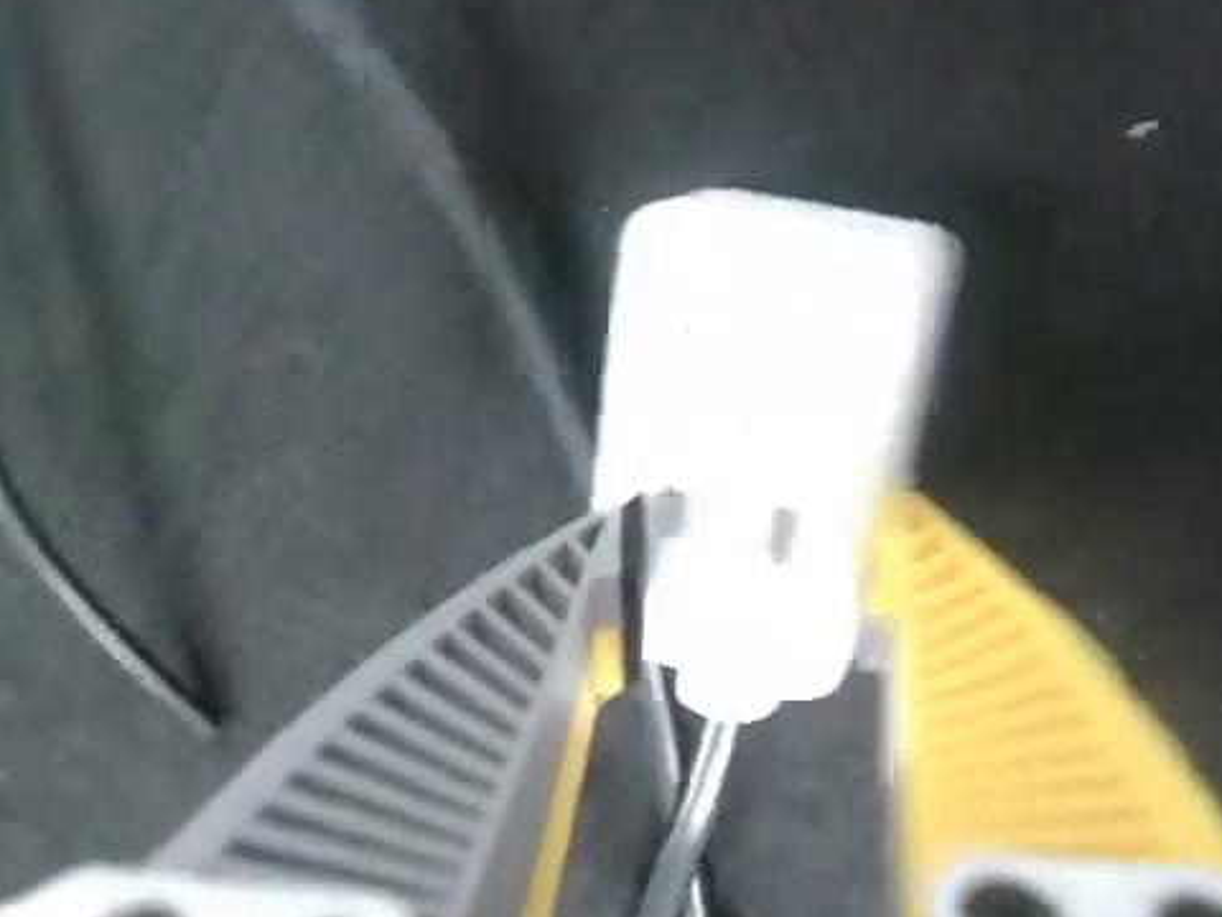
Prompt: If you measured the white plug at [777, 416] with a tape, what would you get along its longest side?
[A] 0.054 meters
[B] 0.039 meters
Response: A

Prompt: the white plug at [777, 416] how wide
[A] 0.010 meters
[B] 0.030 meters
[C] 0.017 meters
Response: B

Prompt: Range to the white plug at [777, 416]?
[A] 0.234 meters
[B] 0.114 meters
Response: B

